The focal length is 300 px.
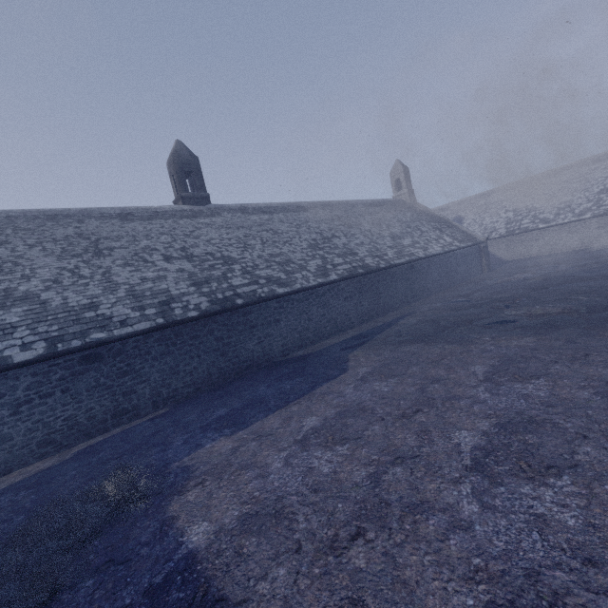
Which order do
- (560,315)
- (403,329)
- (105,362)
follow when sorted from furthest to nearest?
1. (403,329)
2. (560,315)
3. (105,362)

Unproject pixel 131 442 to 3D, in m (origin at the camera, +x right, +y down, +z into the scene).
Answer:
(-4.82, 3.86, 8.50)

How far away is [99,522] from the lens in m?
5.19

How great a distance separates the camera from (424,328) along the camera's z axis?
44.5 ft

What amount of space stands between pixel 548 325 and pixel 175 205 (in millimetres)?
18636

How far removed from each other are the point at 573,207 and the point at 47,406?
42787mm

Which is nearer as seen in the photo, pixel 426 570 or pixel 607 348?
pixel 426 570

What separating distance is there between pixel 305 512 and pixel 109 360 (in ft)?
27.3

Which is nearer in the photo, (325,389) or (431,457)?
(431,457)

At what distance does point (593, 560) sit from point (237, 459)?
5524 mm

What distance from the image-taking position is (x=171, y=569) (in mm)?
4098

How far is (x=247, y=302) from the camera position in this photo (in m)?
12.8

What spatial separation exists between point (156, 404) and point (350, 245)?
1436 centimetres

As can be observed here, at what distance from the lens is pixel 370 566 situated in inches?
139

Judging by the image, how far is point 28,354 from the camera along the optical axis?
28.2 feet

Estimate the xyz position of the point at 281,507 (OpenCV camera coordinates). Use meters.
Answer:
(-0.35, 3.19, 4.76)

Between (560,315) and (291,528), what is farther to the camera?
(560,315)

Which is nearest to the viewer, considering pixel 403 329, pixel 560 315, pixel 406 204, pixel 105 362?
pixel 105 362

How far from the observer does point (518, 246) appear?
33875 mm

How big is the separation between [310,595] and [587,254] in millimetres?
32978

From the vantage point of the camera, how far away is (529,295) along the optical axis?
596 inches

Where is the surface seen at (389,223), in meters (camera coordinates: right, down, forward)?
(7.02, -6.63, 25.09)

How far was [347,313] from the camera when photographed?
55.0ft
